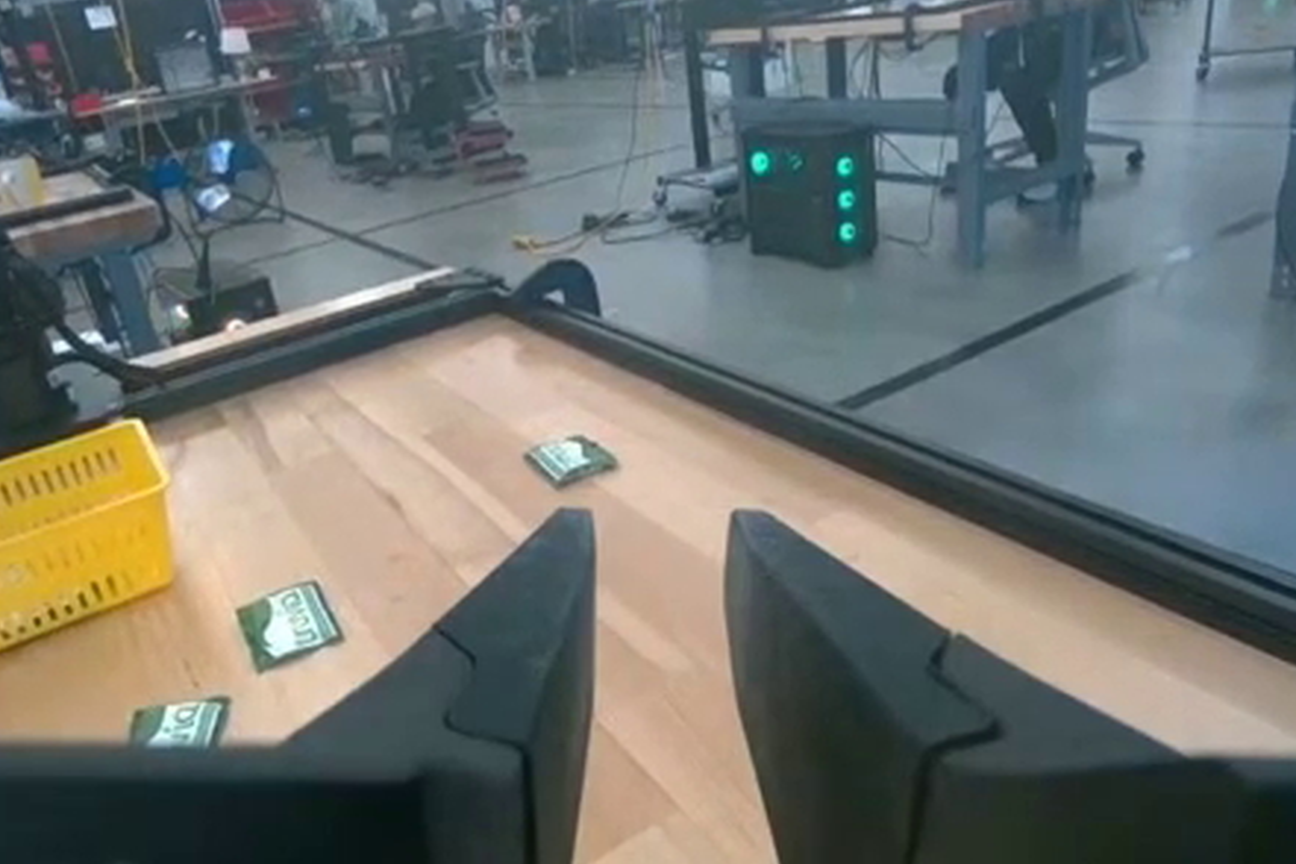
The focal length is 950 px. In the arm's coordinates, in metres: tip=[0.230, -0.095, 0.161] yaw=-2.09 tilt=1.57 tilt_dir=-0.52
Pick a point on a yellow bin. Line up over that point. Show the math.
Yellow bin: at (13, 548)
Going straight down, the gripper lands: below the image
Gap right in the image ≈ -0.281 m
Gap up in the image ≈ 0.277 m
Image right, in the arm's axes = (cos(yaw), sin(yaw)) = (cos(-2.09), sin(-2.09)) = (-0.496, -0.868)
Image up, in the arm's axes = (-sin(yaw), cos(yaw)) = (0.868, -0.496)
Move = gap right × image right + gap up × image up = -0.281 × (-0.496, -0.868) + 0.277 × (0.868, -0.496) = (0.380, 0.107) m
New position = tip + move = (0.230, -0.095) + (0.380, 0.107) = (0.610, 0.012) m
Length of the move = √(0.380² + 0.107²) = 0.395 m
Lined up before the move (within 0.02 m)? 0.395 ≥ 0.02, so no
